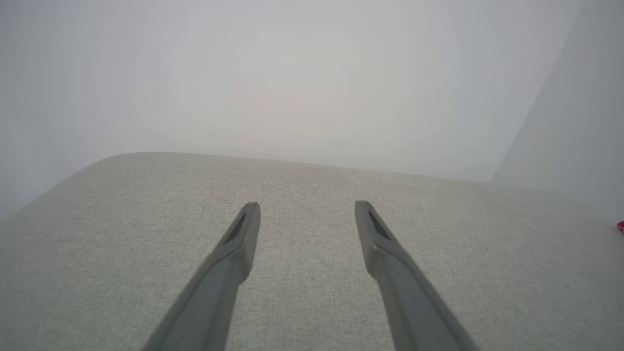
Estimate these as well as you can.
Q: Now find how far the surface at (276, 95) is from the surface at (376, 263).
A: 0.562 m
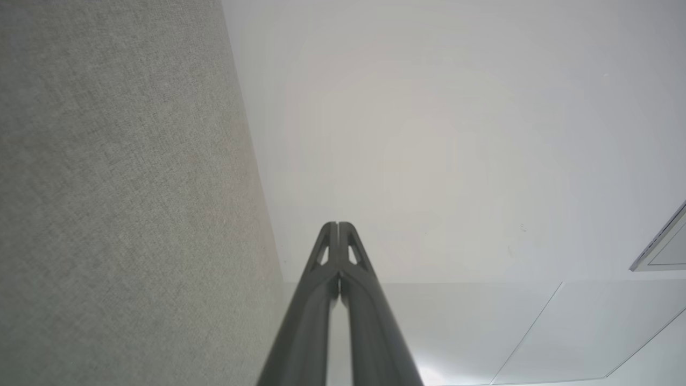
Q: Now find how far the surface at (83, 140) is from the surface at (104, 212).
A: 0.041 m
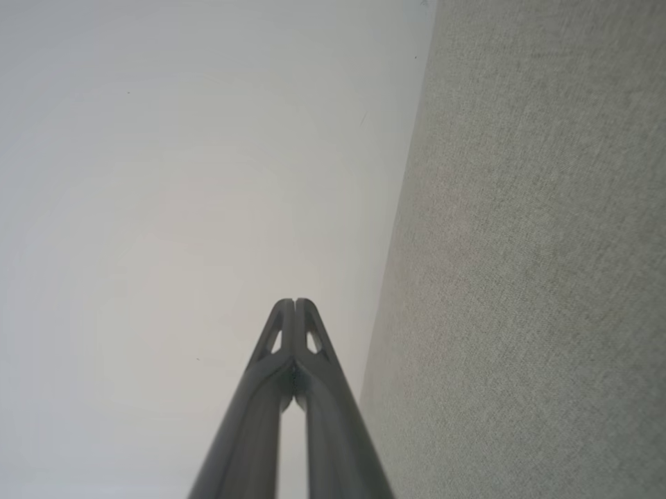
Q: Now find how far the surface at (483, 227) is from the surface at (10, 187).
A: 0.568 m
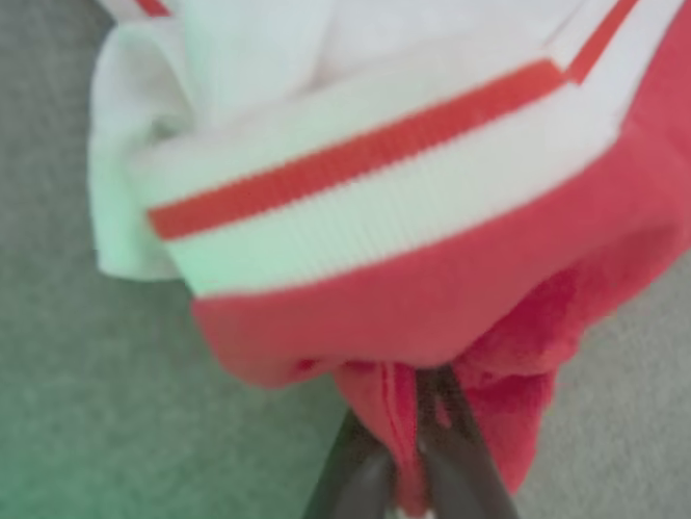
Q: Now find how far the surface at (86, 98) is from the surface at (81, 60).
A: 0.006 m
